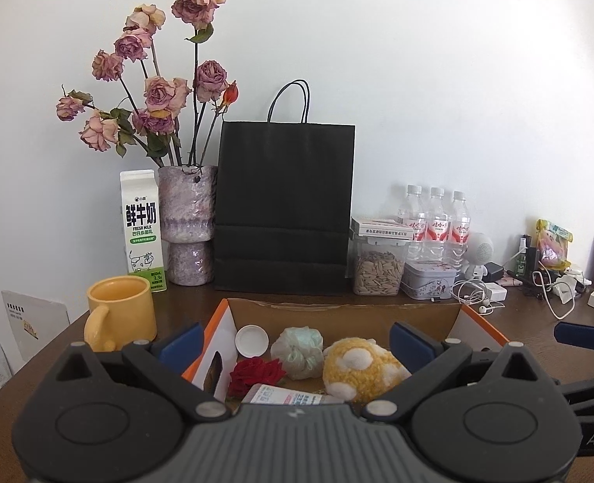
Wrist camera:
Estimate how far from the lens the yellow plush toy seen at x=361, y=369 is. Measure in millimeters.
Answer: Roughly 225 mm.
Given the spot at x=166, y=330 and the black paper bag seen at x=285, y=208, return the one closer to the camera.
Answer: The spot at x=166, y=330.
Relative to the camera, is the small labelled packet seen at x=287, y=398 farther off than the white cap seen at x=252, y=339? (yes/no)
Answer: No.
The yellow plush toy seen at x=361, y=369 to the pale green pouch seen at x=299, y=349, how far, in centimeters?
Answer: Roughly 8.9 cm.
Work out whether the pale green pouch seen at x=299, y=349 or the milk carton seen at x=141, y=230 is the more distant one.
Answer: The milk carton.
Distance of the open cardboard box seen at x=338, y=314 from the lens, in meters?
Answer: Roughly 0.354 m.
